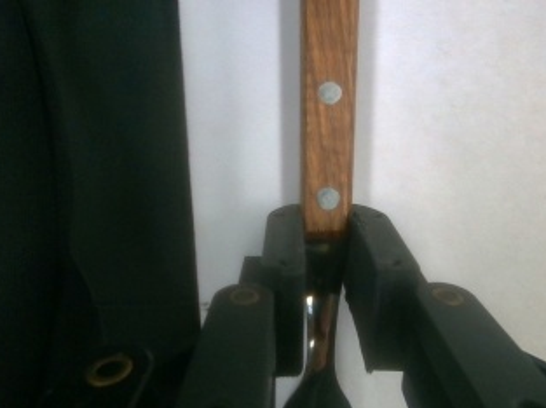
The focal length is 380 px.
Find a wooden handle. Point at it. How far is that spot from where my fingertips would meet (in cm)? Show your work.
Where the fingertips would meet: pixel (320, 231), depth: about 11.2 cm
Wooden handle: pixel (323, 112), depth: about 8.7 cm
Forward = object depth - fingertip depth = 8.7 - 11.2 = -2.5 cm
Right of the fingertips: about -0.1 cm
Down from the fingertips: about -2.9 cm
Distance = sqrt(forward^2 + right^2 + down^2) = sqrt((-2.5)^2 + (-0.1)^2 + (-2.9)^2) = 3.8 cm
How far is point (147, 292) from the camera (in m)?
0.11
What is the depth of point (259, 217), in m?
0.11
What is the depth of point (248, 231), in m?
0.11
